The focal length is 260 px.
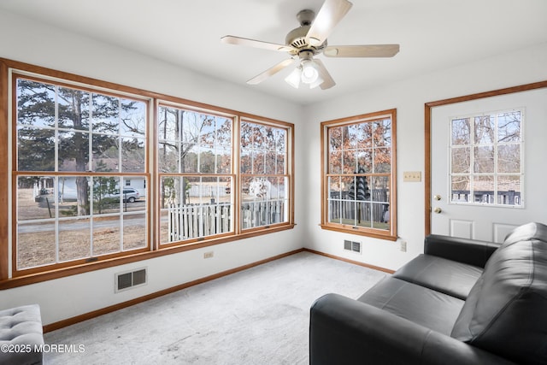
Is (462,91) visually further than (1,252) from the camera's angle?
Yes

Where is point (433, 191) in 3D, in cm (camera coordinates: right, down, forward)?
(198, 12, 316)

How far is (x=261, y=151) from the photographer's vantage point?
4035mm

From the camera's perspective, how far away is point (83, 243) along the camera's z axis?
2438 millimetres

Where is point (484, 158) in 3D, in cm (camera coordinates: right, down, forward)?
(233, -26, 283)

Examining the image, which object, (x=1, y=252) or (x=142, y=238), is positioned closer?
(x=1, y=252)

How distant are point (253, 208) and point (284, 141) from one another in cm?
129

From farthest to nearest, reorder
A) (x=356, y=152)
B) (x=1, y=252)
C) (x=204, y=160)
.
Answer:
(x=356, y=152) > (x=204, y=160) > (x=1, y=252)

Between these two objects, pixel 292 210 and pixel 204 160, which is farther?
pixel 292 210

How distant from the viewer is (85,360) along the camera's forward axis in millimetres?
1810

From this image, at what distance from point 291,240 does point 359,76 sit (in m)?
2.70

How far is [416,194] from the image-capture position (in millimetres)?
3293

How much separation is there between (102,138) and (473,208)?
4029 mm

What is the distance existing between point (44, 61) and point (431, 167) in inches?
161

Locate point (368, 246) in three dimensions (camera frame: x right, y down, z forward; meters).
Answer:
(1.39, 0.93, 3.73)

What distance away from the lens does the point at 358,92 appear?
12.5 ft

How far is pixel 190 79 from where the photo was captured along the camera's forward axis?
3.08m

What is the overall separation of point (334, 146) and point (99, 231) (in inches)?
134

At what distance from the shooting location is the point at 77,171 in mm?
2387

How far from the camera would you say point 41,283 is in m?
2.13

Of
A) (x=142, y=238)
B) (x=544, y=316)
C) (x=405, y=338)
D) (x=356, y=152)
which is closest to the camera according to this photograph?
(x=544, y=316)

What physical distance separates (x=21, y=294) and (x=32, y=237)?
17.9 inches

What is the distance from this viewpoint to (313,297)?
2801 mm
